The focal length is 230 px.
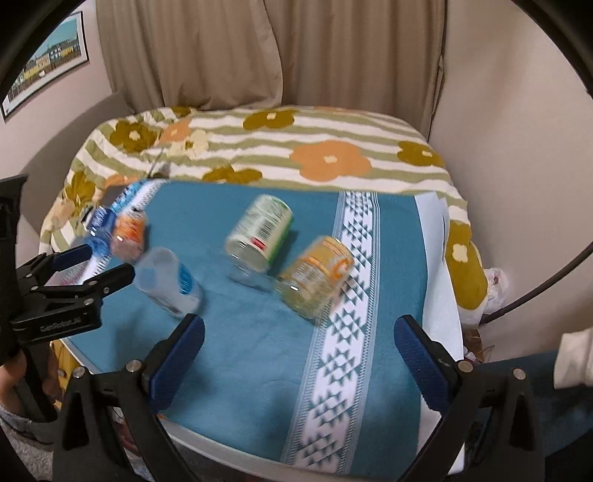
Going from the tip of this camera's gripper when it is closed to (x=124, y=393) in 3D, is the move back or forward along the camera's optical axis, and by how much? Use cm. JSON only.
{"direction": "back", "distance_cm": 8.3}

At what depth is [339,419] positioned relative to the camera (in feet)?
0.62

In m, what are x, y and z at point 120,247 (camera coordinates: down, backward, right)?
(-0.009, -0.284, -0.279)

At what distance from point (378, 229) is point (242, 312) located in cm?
23.2

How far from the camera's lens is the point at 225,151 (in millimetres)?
856

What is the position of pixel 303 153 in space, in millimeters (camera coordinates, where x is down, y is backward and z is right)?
(-369, -790, 27)

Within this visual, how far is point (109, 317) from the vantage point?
259mm

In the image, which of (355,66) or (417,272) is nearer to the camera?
(417,272)

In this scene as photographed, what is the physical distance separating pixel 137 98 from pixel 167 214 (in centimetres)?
156.5

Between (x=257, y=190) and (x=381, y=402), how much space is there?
1.257 feet

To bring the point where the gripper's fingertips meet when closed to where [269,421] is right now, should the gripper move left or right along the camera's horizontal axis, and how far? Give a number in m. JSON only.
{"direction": "left", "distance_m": 0.029}

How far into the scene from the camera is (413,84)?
0.92 m

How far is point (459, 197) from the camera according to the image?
1.906 feet

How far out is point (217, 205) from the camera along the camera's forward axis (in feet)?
1.26

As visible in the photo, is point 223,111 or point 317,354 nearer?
point 317,354

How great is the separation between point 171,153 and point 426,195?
1.05 metres

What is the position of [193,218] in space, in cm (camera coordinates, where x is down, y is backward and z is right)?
(-6.1, -36.8, -18.0)

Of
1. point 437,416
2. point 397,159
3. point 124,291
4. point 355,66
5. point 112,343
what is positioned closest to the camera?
point 437,416

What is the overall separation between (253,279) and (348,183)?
51.8 centimetres

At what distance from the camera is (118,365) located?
8.46 inches

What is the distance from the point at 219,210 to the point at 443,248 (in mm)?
350

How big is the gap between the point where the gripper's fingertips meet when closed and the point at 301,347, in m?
0.13

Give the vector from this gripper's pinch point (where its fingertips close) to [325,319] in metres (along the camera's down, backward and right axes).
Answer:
(0.042, -0.129, 0.034)

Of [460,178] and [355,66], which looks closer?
[460,178]

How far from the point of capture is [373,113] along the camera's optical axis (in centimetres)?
106.1

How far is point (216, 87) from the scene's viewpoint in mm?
1105

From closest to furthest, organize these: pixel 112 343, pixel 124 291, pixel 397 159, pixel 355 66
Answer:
pixel 112 343 < pixel 124 291 < pixel 397 159 < pixel 355 66
